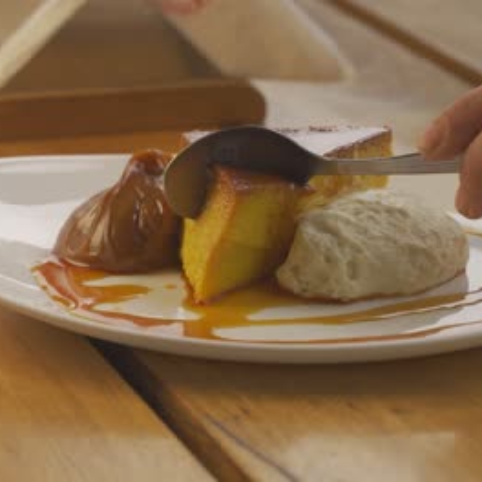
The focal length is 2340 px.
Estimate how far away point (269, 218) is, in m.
0.797
